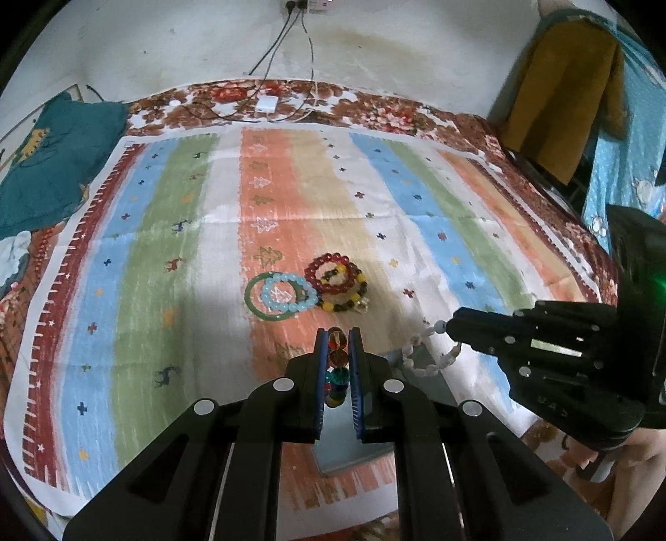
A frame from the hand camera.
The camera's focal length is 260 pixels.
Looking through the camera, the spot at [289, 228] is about 15.9 in away.
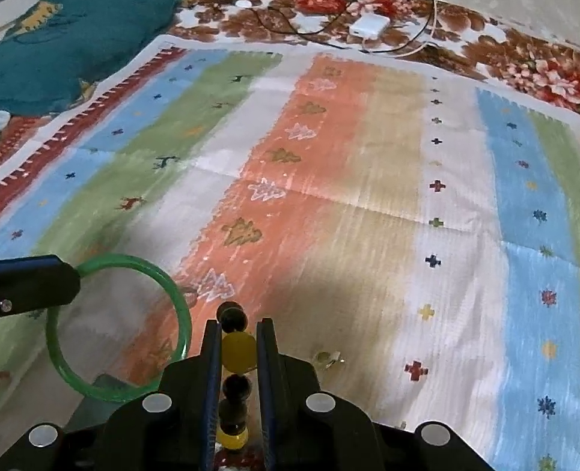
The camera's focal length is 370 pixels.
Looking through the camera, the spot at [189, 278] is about 13.1 in away.
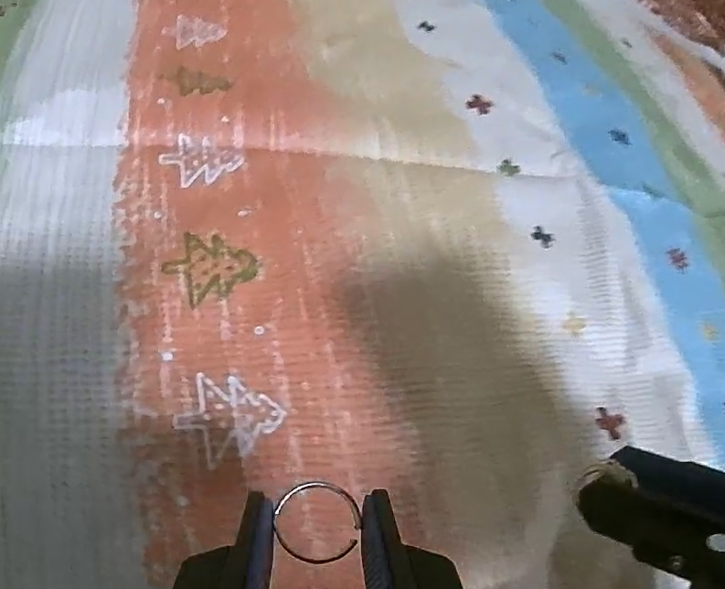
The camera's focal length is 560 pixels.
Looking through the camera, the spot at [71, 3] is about 12.7 in away.
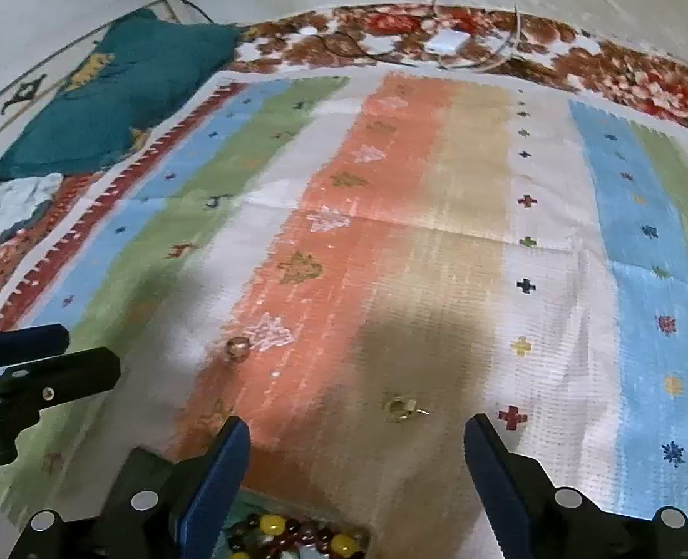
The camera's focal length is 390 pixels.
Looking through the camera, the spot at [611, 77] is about 22.5 in away.
